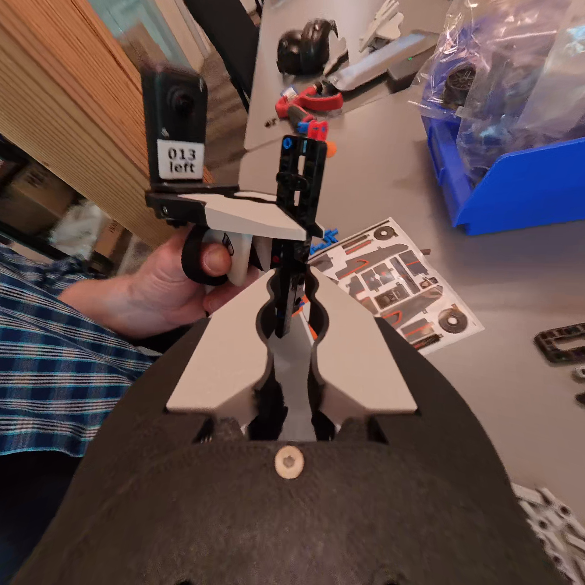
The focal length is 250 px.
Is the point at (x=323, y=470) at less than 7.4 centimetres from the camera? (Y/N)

Y.

